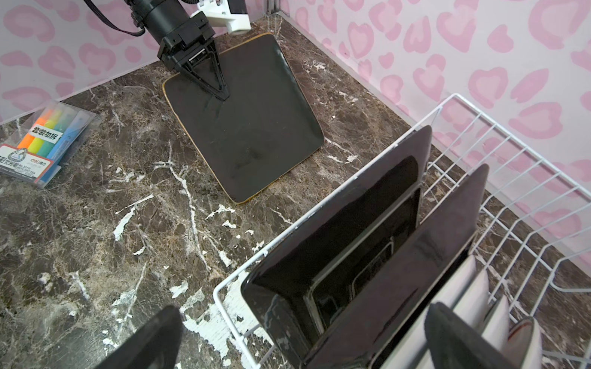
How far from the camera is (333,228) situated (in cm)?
18.4

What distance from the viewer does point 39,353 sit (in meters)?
0.312

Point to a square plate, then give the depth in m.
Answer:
(253,125), 0.419 m

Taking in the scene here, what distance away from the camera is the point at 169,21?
323 millimetres

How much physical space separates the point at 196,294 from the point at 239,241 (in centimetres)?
8.6

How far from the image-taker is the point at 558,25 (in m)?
0.308

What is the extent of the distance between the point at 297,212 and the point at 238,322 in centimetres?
16.6

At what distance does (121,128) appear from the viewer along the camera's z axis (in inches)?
18.03

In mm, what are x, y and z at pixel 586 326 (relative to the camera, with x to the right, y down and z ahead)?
(433, 197, 366)

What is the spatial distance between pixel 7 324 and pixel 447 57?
0.730m

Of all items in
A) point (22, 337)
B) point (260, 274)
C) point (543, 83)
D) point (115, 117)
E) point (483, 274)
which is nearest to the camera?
point (260, 274)

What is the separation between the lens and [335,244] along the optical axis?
0.616 feet

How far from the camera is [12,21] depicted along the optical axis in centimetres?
41.6

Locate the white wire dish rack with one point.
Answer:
(528, 152)

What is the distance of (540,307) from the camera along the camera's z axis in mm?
374

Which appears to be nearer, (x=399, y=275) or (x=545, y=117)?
(x=399, y=275)

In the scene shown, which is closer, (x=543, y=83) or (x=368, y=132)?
(x=543, y=83)

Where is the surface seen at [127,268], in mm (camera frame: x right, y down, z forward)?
(-232, 109, 358)

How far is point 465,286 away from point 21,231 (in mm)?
554
